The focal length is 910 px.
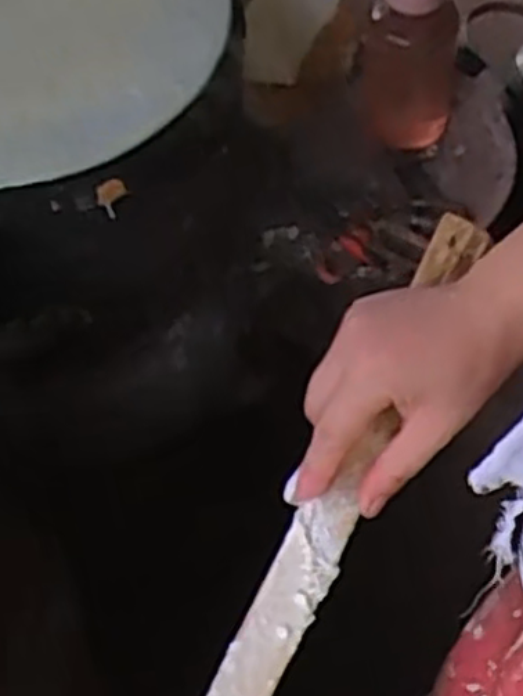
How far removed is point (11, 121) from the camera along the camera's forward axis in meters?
0.701

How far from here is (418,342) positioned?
1.423ft

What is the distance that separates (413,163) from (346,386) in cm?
86.2

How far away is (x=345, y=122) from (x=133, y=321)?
45.0 cm

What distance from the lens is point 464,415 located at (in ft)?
1.419

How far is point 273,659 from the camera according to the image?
0.421 metres

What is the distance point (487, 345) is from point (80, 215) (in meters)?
0.370

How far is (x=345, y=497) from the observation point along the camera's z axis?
1.477ft

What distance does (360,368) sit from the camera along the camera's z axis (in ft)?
1.397

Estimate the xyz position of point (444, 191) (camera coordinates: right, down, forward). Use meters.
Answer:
(0.229, -0.189, 1.188)

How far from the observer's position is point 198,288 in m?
0.881

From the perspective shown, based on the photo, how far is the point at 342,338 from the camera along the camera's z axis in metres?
0.437

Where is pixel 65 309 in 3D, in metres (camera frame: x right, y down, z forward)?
(-0.167, -0.031, 0.798)

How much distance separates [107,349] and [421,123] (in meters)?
0.579

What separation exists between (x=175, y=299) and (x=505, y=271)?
1.512 ft

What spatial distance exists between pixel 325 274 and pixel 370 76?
266 millimetres

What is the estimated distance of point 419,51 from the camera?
1.130 metres

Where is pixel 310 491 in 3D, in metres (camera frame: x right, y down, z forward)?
(0.025, 0.072, 0.448)
